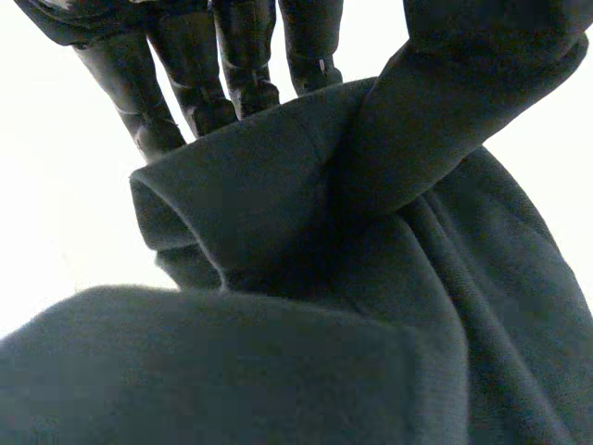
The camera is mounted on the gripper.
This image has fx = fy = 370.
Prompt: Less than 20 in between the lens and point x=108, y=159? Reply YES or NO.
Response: NO.

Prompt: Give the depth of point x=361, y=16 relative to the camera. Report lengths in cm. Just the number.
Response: 69.9

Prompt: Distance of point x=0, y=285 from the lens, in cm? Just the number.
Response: 60.5

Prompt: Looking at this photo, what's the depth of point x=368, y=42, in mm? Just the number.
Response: 684

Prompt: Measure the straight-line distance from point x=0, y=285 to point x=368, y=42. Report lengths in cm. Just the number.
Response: 77.9

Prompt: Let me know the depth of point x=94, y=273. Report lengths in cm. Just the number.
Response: 65.1

